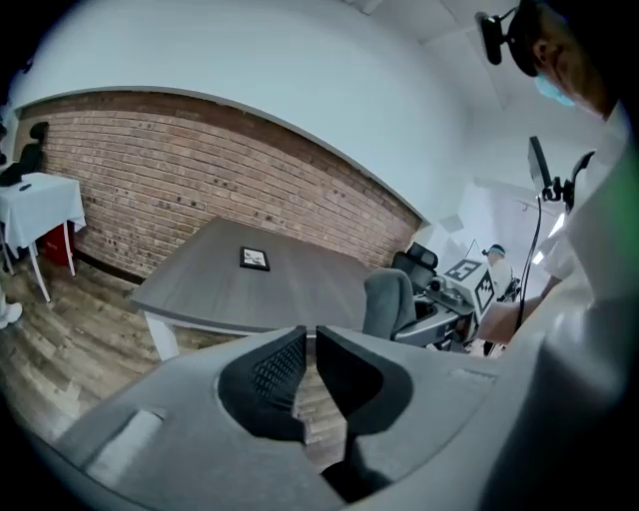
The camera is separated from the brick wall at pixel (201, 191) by 787 millimetres.
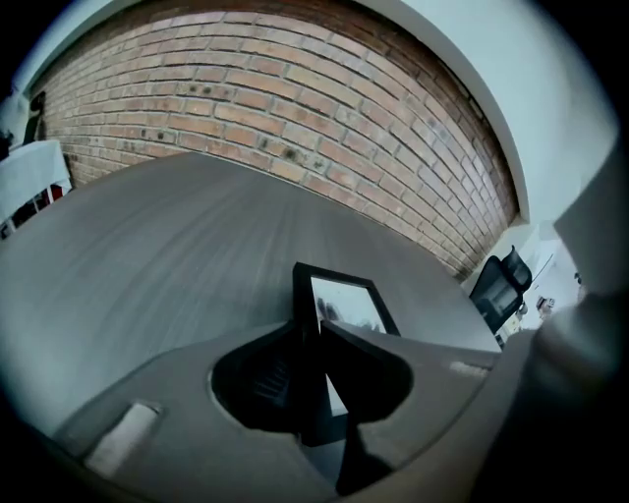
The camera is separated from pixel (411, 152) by 423 millimetres.
